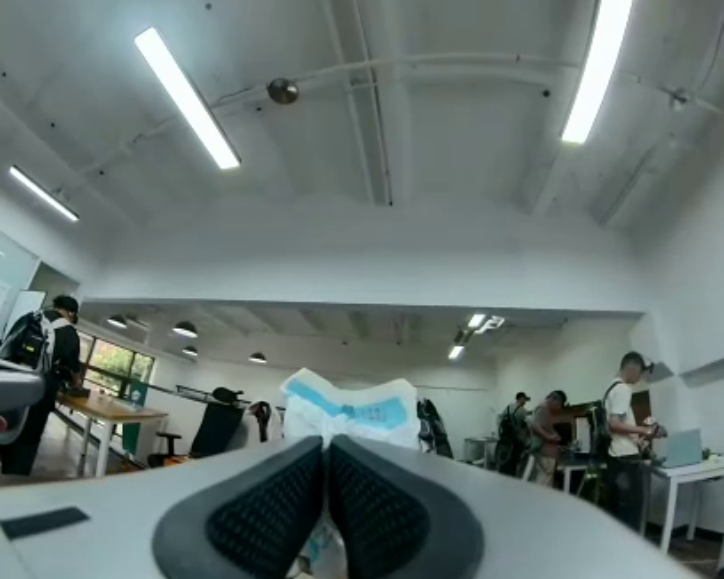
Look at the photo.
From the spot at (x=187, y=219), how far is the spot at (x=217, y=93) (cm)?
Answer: 225.6
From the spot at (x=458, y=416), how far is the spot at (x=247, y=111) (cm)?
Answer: 651.2
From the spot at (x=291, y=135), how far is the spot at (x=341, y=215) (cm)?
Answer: 104.5
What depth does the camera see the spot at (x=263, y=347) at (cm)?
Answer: 638.8
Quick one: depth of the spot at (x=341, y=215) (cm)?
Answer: 310.1
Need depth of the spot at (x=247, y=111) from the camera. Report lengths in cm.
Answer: 225.7
